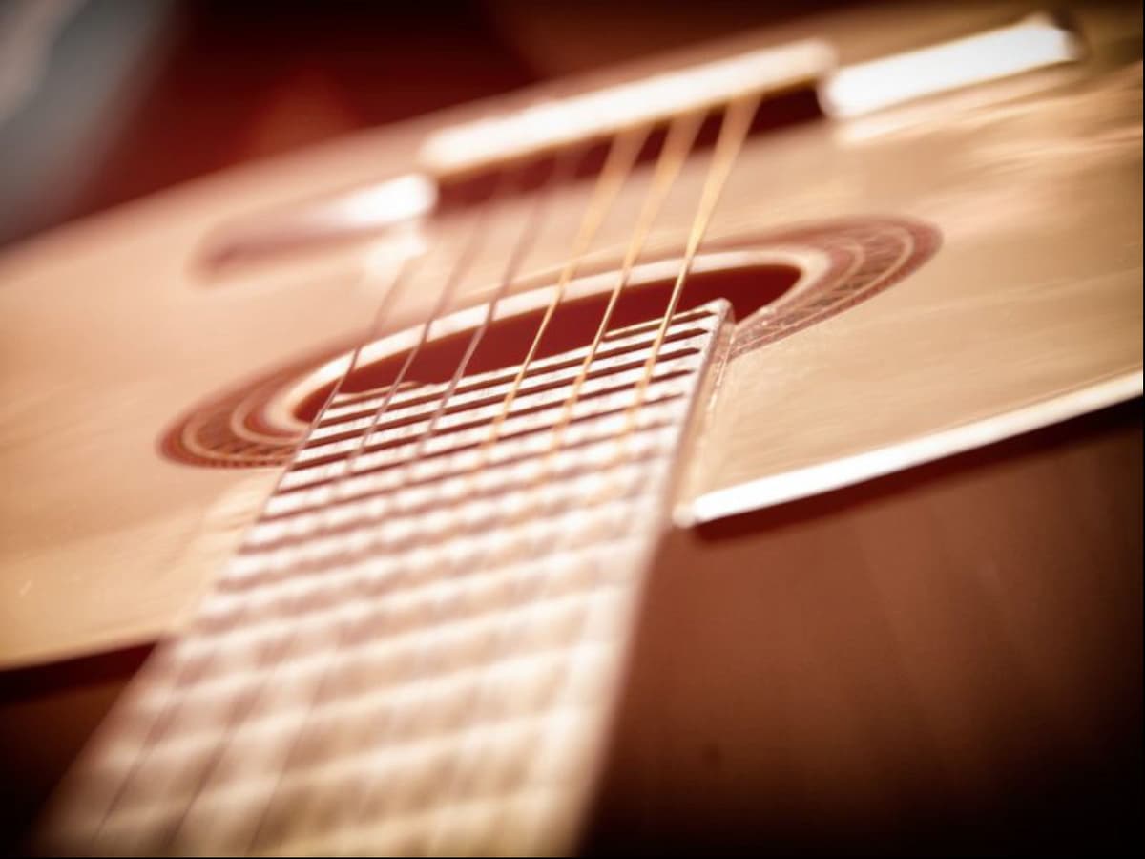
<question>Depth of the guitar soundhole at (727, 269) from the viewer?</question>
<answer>The guitar soundhole at (727, 269) sits about 25.4 centimeters away.</answer>
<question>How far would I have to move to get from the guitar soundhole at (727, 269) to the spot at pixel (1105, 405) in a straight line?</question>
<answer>Best guess: 7.2 centimeters.</answer>
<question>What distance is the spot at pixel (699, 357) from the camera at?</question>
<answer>21.8 centimeters.</answer>
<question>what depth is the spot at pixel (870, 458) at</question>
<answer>The depth is 19.8 centimeters.</answer>
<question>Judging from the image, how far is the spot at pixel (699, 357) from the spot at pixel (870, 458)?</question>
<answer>Somewhere around 3.1 centimeters.</answer>
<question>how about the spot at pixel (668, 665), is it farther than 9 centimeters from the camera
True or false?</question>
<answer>true</answer>
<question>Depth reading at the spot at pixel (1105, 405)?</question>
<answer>The camera is 20.2 centimeters from the spot at pixel (1105, 405).</answer>
